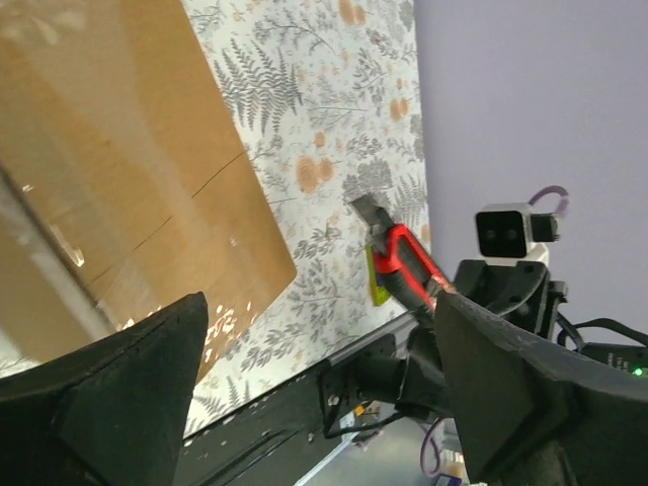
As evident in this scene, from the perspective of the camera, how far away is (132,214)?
0.186 metres

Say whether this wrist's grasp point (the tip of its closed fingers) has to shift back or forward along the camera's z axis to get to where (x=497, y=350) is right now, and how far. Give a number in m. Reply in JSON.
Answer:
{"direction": "back", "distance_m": 0.057}

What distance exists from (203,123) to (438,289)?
0.512ft

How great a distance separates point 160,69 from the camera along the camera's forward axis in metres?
0.199

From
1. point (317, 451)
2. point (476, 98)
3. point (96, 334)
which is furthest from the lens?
point (476, 98)

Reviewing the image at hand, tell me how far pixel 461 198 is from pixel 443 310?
735 millimetres

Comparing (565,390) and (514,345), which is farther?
(514,345)

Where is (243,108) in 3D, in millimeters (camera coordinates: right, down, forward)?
(-84, -140, 458)

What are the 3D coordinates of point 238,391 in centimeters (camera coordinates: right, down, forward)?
(-8.7, 15.1, 44.2)

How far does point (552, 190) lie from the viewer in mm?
718

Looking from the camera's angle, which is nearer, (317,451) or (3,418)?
(3,418)

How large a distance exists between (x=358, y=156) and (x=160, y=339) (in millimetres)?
569

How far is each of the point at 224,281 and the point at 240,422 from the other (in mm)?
276

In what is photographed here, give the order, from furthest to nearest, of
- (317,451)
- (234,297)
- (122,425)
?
(317,451) → (234,297) → (122,425)

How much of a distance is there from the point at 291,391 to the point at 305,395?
0.028 meters

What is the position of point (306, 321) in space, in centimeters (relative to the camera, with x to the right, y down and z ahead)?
(-2.1, 9.6, 53.4)

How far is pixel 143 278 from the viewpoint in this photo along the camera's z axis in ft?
0.620

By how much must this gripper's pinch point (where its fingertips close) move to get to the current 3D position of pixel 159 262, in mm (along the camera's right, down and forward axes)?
(-74, -11, 47)

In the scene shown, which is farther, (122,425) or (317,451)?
(317,451)

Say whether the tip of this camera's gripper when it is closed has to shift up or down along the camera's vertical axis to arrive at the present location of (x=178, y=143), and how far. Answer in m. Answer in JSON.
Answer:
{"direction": "up", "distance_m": 0.067}

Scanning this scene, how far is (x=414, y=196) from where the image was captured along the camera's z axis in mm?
799

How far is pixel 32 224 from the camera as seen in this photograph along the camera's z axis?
15.7cm

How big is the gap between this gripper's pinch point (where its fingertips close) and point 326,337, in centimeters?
43.0

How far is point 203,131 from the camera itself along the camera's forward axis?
21.7 cm

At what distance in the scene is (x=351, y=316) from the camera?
616mm

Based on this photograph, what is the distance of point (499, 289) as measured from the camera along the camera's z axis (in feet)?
1.073

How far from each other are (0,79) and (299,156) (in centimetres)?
39.5
